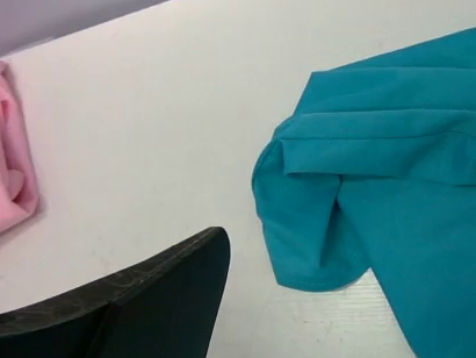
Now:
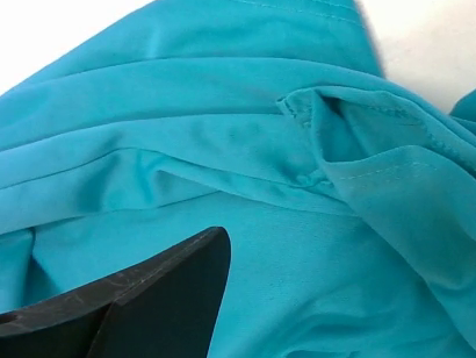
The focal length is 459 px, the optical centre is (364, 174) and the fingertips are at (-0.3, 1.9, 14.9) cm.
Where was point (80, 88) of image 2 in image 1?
[424, 79]
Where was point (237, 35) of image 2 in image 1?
out of view
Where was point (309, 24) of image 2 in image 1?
out of view
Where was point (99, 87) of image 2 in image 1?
[442, 81]
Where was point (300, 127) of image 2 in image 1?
out of view
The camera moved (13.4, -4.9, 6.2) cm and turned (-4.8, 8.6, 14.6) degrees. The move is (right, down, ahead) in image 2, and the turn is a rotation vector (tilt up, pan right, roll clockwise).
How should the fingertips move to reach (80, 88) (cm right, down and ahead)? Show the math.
In image 1: (424, 79)
Lens distortion: small
Corrected for the turn = (424, 79) rotated by (4.8, -8.6, -14.6) degrees = (325, 35)
Disparity in x = 325 − 80 = 245 px
Pixels from centre = 325 − 364 = -39 px
Depth = (focal length × move right − pixels from centre × move ahead) / disparity = (459 × 13.4 − (-39) × 6.2) / 245 = (6150.6 − (-241.8)) / 245 = 6392.4 / 245 = 26.1 cm
Right of the camera ≈ -16.4 cm
Down from the camera ≈ -4.9 cm
From the fingertips = (right, down, depth) − fingertips = (-16.4, -4.9, 26.1) − (-0.3, 1.9, 14.9) = (-16.1, -6.8, 11.2) cm
Between the fingers? no
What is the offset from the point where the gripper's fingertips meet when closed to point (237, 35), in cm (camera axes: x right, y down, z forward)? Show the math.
In image 1: out of view, so can't triangulate
Estimated depth ≈ 25.2 cm
Right of the camera = (x − centre x) × depth / focal length = (237 − 364) × 25.2 / 459 = -7.0 cm
Down from the camera = (y − centre y) × depth / focal length = (35 − 174) × 25.2 / 459 = -7.6 cm
From the fingertips = (right, down, depth) − fingertips = (-7.0, -7.6, 25.2) − (-0.3, 1.9, 14.9) = (-6.7, -9.5, 10.3) cm
Between the fingers? no
